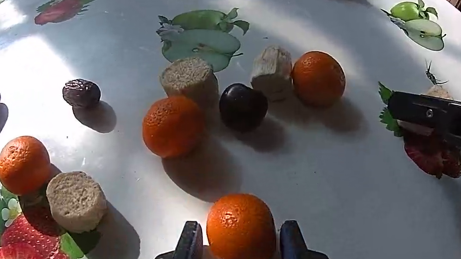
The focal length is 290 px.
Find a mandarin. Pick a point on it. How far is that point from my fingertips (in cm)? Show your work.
Where the fingertips would meet: pixel (241, 228), depth ≈ 13.1 cm
Mandarin: pixel (242, 236), depth ≈ 10.4 cm
Ahead = object depth - fingertip depth = 10.4 - 13.1 = -2.7 cm
Right of the fingertips ≈ 0.0 cm
Down from the fingertips ≈ -0.4 cm
Straight-line distance = sqrt(ahead^2 + right^2 + down^2) = sqrt((-2.7)^2 + 0.0^2 + (-0.4)^2) = 2.7 cm
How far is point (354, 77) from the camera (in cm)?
20.6
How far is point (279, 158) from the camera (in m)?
0.158
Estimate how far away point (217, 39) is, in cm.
21.2
